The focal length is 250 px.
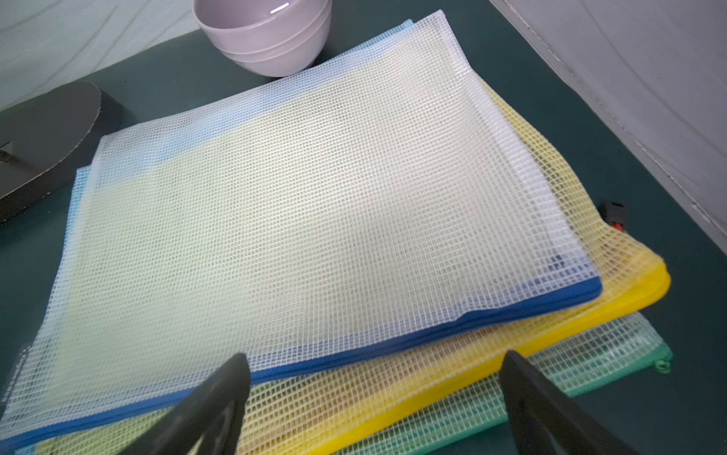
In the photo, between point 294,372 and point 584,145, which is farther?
point 584,145

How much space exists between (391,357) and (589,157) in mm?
181

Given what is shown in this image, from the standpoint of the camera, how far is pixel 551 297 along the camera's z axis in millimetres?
128

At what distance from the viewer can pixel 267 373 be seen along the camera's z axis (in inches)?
5.65

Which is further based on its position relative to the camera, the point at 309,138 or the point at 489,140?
the point at 309,138

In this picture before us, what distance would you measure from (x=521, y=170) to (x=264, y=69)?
227 mm

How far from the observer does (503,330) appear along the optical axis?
0.131m

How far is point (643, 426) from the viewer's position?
0.128 m

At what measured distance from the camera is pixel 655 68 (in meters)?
0.190

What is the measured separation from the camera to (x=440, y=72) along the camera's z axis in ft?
0.701

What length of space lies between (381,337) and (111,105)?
362 mm

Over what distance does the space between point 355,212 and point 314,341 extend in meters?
0.081

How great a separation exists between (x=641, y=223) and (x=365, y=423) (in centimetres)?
19.4

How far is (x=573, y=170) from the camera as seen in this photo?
0.173 metres

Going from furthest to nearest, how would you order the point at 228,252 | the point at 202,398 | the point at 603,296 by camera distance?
the point at 228,252 → the point at 603,296 → the point at 202,398

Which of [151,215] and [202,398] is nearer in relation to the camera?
[202,398]

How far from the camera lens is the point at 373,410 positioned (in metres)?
0.128

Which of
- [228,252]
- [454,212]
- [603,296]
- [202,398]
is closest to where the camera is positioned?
[202,398]

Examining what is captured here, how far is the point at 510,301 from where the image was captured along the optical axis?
0.133m

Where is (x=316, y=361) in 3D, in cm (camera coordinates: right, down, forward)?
(-2.7, 7.1, 14.2)

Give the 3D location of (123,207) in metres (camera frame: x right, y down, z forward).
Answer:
(-0.219, -0.015, 0.231)

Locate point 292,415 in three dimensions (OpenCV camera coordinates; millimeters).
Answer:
(-39, 96, 137)

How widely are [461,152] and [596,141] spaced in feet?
0.310
